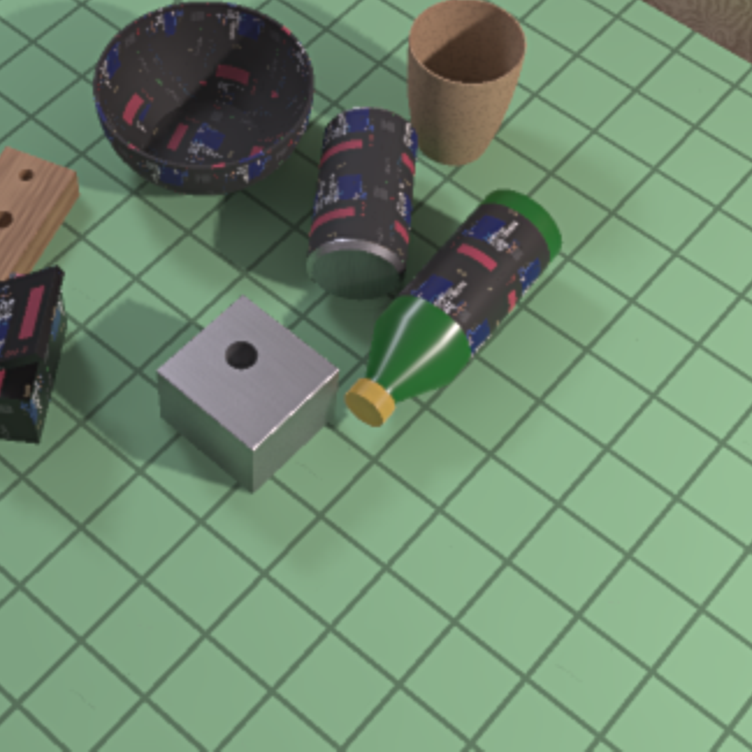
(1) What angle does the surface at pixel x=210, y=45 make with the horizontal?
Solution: 65 deg
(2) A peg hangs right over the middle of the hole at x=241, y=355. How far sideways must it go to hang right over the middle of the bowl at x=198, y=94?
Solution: 215 millimetres
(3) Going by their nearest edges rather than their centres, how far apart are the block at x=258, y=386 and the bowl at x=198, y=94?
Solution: 93 millimetres
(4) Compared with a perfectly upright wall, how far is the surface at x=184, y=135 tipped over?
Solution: 90 deg
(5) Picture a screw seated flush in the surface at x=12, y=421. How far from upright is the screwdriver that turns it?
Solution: 90 deg
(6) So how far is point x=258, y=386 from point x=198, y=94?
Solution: 288 millimetres
